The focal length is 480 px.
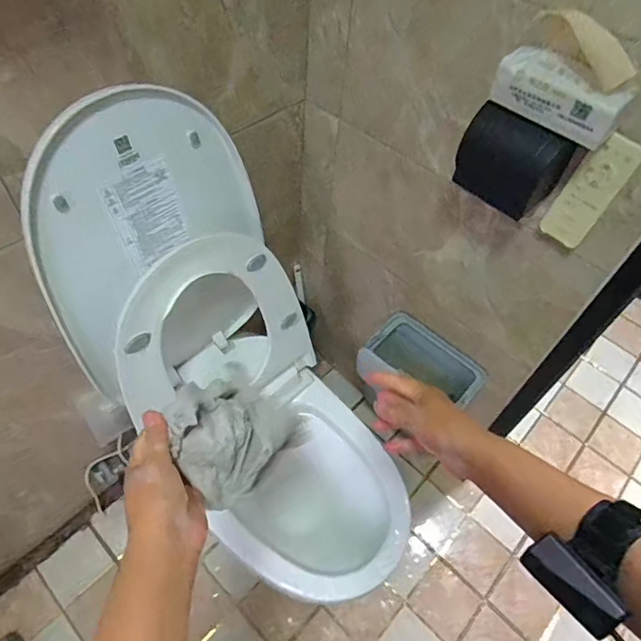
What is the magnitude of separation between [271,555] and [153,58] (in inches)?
34.64

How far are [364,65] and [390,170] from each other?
0.196m

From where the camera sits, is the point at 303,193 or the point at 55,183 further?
the point at 303,193

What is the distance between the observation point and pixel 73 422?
104.2 cm

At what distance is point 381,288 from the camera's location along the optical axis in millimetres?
1201

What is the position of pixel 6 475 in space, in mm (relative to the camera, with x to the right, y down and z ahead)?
(-662, 327, 1014)

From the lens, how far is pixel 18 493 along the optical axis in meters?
1.060

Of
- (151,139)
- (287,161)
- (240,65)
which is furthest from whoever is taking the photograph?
(287,161)

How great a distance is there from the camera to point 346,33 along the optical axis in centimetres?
85.9

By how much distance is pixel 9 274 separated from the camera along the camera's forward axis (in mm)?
750

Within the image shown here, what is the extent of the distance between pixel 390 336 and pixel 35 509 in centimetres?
92.5

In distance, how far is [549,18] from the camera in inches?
21.81

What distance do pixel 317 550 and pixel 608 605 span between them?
0.886 meters

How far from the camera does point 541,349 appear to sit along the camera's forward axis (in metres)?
0.940

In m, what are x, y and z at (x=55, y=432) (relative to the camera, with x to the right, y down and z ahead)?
(-0.567, 0.240, 1.031)

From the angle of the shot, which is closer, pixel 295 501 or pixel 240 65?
pixel 240 65

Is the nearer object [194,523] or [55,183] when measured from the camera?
[194,523]

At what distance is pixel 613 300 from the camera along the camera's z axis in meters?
0.822

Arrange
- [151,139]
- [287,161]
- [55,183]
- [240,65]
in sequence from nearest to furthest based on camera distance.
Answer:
1. [55,183]
2. [151,139]
3. [240,65]
4. [287,161]

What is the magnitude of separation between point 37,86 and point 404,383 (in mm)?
601

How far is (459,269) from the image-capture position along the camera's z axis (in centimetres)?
96.2

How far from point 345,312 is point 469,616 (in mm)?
858

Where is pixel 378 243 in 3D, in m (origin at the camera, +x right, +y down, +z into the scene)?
(0.133, -0.178, 1.112)
